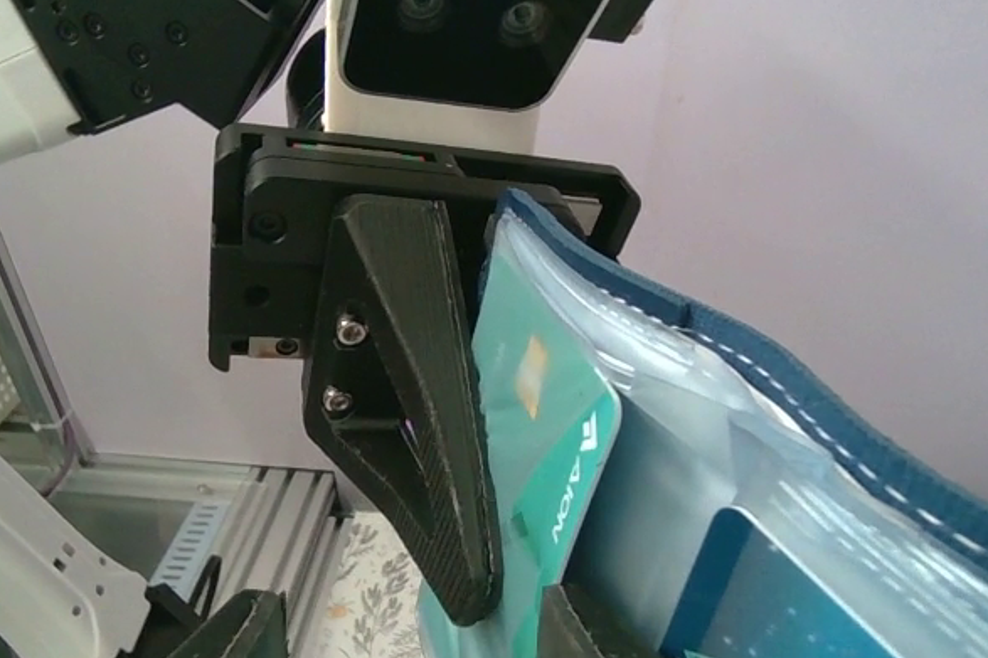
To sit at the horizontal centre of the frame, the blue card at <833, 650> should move left.
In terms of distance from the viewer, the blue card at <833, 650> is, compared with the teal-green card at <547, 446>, closer.
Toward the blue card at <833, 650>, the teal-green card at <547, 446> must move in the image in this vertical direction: down.
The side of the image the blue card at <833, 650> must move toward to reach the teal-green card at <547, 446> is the left.
